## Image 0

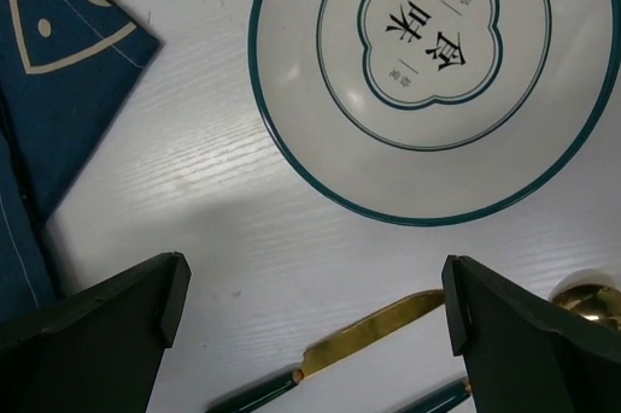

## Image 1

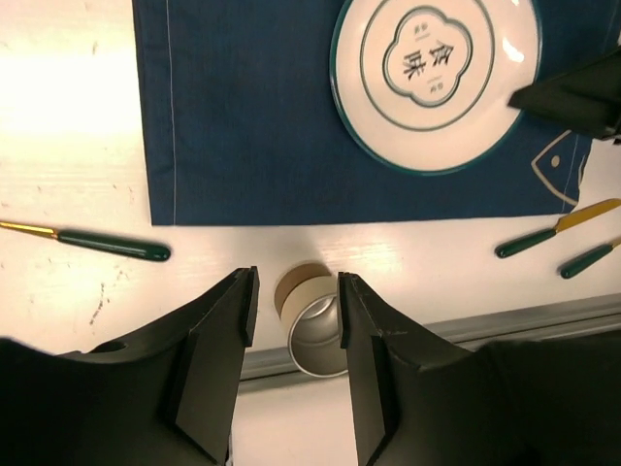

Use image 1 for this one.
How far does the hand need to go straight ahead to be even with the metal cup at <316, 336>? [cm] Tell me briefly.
The approach depth from the fingertips to the metal cup at <316, 336> is about 7.2cm.
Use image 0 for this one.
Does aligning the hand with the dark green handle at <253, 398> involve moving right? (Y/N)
N
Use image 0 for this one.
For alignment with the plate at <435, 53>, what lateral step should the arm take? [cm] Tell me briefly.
Compared with the fingertips, the plate at <435, 53> sits off to the side by 5.9cm right.
